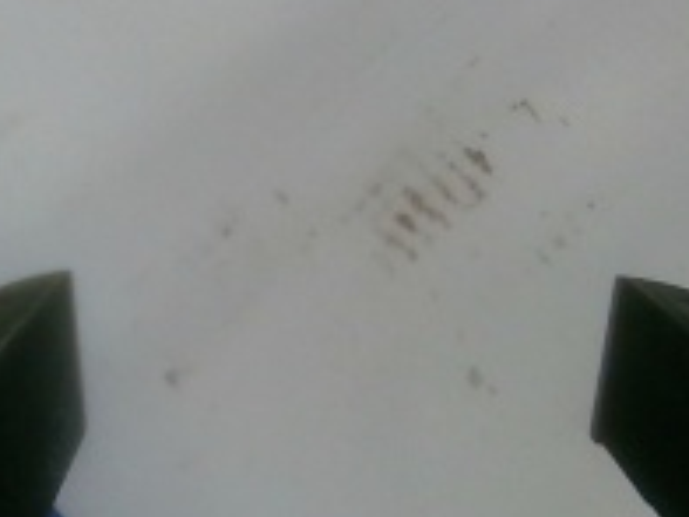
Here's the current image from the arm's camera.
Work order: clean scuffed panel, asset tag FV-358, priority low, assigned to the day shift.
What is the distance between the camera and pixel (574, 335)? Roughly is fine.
36 cm
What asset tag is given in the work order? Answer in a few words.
FV-358
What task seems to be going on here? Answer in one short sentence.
No clear task can be made out, as the open gripper is just facing a marked, pale surface.
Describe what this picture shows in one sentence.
A blurry view of a pale grey-white surface with brown smudges and a row of short streaks, with a dark gripper finger at each side.
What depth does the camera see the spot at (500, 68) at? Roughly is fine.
38 cm
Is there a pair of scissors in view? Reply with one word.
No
